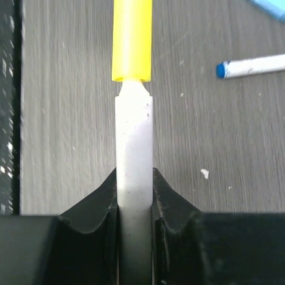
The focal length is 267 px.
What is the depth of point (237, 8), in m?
0.278
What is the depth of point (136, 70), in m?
0.081
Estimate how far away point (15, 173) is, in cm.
28.0
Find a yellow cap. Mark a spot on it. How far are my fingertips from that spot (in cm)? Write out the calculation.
Where the fingertips would meet: pixel (135, 173), depth: about 14.9 cm
Yellow cap: pixel (132, 32), depth: about 7.9 cm
Forward = object depth - fingertip depth = 7.9 - 14.9 = -7.0 cm
Right of the fingertips: about 0.1 cm
Down from the fingertips: about -5.0 cm
Straight-line distance = sqrt(forward^2 + right^2 + down^2) = sqrt((-7.0)^2 + 0.1^2 + (-5.0)^2) = 8.6 cm
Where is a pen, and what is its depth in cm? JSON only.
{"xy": [134, 130], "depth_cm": 8.3}
